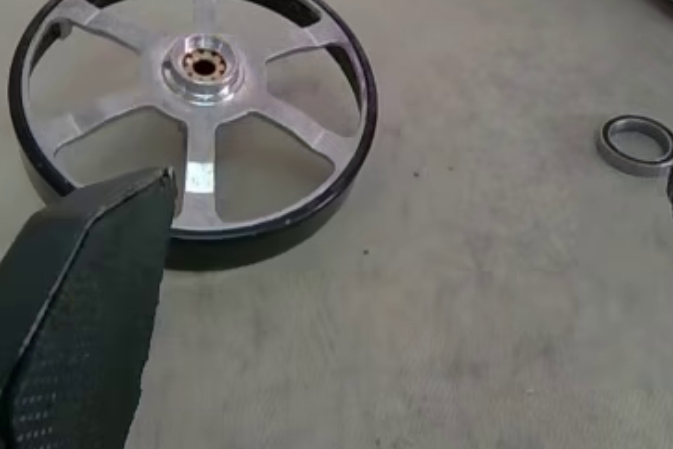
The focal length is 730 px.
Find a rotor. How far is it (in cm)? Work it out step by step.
Location: (199, 89)
Edge pixels: (35, 16), (349, 187)
Apparent size = sqrt((349 - 35)**2 + (187 - 16)**2) = 358 px
Physical size ~ 7.7 cm
Depth = focal length * physical size / apparent size = 730 * 7.7 / 358 = 15.7 cm
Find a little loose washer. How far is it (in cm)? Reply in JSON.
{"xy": [640, 143], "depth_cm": 18.6}
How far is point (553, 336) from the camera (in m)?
0.143
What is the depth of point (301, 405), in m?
0.130
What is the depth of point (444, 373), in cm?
13.6
